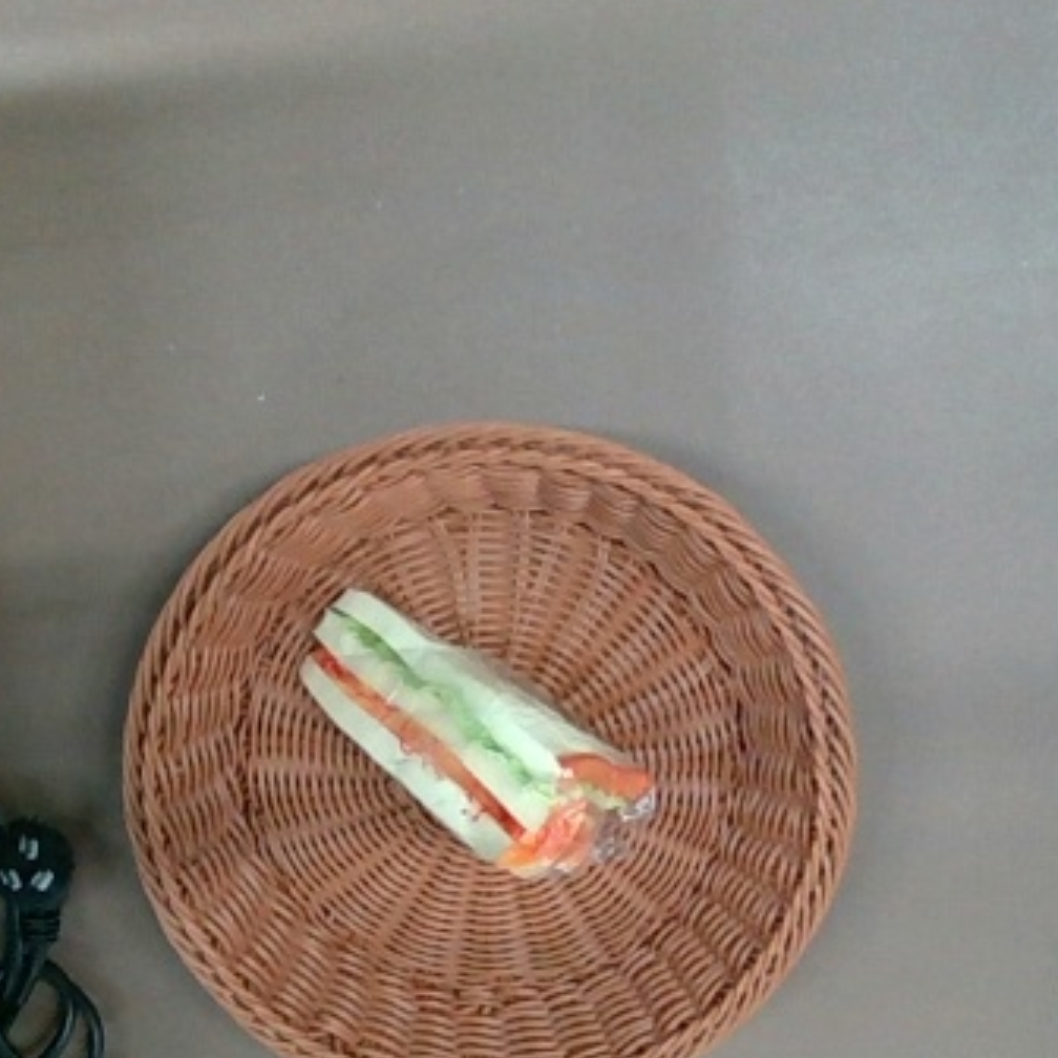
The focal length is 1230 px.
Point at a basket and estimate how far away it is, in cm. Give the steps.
Location: (713, 946)
Opposite edges: (124, 771), (854, 771)
Span in the image = 854 − 124 = 730 px
Actual span ≈ 29.2 cm
Depth = focal length × actual span / span in the image = 1230 × 29.2 / 730 = 49.2 cm
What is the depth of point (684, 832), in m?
0.534
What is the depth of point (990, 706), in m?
0.532
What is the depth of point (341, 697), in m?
0.491
